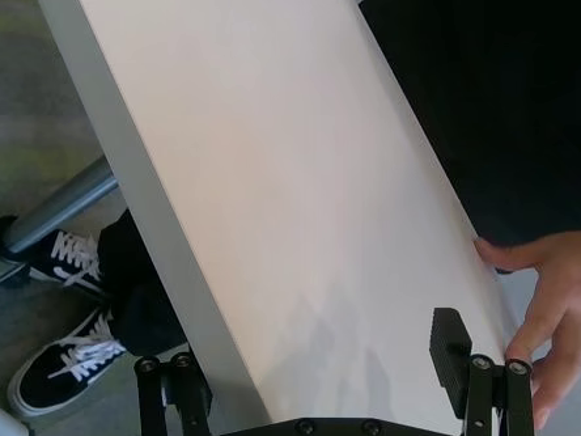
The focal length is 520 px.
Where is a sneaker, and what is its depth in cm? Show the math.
Position in the image: (73, 362)
Edge pixels: (49, 345), (83, 392)
Apparent size = sqrt((83 - 49)**2 + (392 - 345)**2) = 58 px
Physical size ~ 10.1 cm
Distance from the camera = focal length * physical size / apparent size = 520 * 10.1 / 58 = 90.6 cm
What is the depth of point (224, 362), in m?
0.145
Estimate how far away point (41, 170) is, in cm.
107.0
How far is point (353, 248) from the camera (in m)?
0.238
